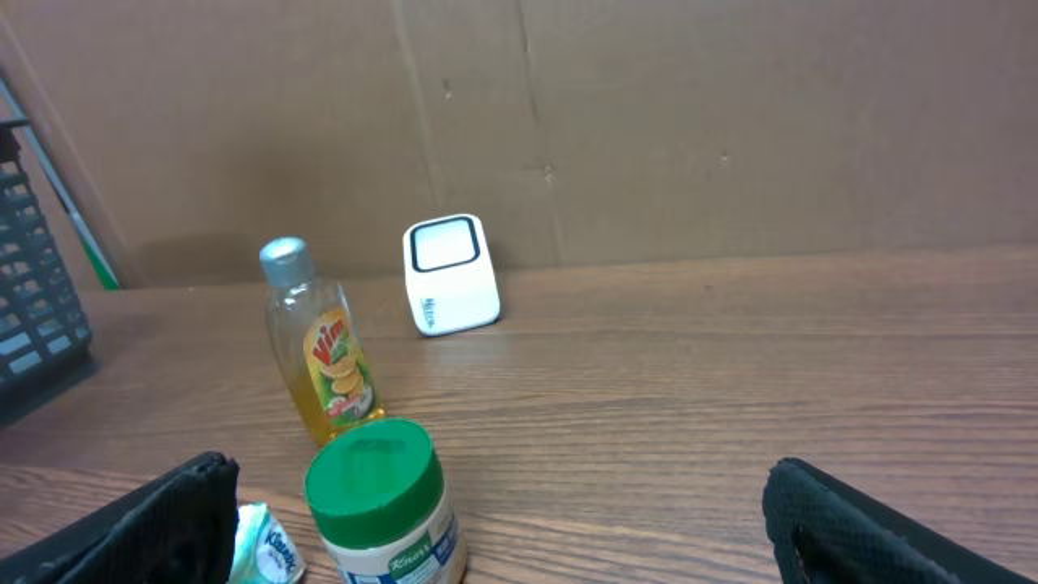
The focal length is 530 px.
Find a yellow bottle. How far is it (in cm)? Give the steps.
Position in the image: (326, 370)
Opposite edges: (275, 351), (351, 323)
Size in pixels = sqrt((351 - 275)^2 + (351 - 323)^2) = 81 px
Actual size: about 5.6 cm
Distance = focal length * actual size / size in pixels = 530 * 5.6 / 81 = 36.6 cm
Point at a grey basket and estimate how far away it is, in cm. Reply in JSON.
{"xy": [44, 330], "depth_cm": 55.9}
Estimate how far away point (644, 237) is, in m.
0.607
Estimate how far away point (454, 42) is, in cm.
57.1
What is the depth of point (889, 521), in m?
0.068
